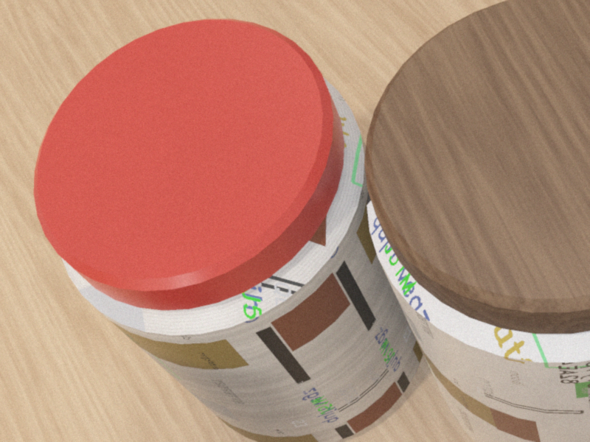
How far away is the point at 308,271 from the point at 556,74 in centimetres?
7.0

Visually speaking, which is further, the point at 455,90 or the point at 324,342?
the point at 324,342

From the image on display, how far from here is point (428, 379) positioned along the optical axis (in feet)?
1.047

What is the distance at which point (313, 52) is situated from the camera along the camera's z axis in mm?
397

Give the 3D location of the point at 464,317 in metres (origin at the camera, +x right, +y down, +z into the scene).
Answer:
(0.036, 0.020, 0.209)

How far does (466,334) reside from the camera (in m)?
0.210

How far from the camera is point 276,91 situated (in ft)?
0.770

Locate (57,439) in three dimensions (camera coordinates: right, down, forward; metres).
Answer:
(-0.082, 0.076, 0.346)

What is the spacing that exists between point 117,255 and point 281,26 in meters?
0.205

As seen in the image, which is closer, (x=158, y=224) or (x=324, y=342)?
(x=158, y=224)

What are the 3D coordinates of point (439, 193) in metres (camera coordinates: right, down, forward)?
(0.030, -0.006, 0.207)

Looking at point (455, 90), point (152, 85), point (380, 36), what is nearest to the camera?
point (455, 90)

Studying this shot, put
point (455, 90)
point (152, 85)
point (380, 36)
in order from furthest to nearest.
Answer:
point (380, 36) → point (152, 85) → point (455, 90)

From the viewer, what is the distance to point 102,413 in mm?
346

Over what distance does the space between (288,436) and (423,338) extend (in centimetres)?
8.2

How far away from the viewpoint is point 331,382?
0.275 metres

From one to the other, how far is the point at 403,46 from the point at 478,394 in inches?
7.10

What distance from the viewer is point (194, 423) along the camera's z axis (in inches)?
13.17

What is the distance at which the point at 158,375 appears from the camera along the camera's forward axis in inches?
13.67

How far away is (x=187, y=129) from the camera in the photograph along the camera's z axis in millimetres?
237

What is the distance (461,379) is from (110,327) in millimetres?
162

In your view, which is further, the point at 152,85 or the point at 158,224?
the point at 152,85

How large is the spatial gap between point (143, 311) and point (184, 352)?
0.017 metres
